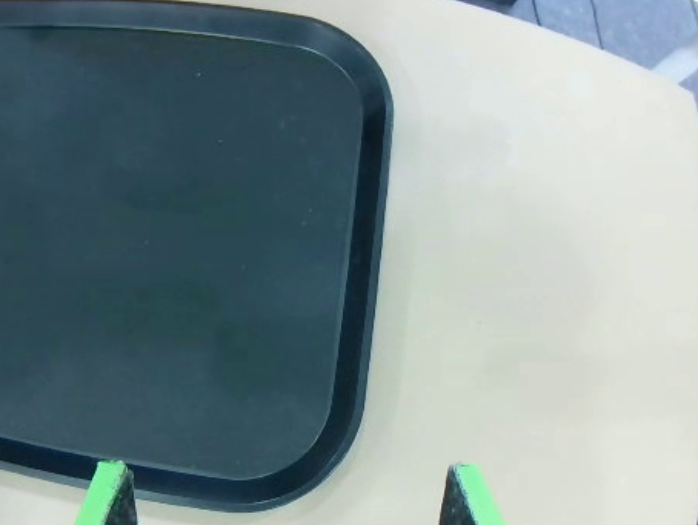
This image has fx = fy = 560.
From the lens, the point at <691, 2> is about 161.8 centimeters away.
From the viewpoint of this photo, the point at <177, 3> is 28.8 centimeters away.
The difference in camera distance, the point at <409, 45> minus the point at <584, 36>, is -112.1 centimeters.
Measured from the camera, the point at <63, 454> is 23.6 centimeters away.
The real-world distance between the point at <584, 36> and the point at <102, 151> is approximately 156.2 centimeters.
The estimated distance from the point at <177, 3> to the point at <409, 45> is 14.1 centimeters.
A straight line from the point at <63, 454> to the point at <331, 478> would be 13.6 centimeters long.
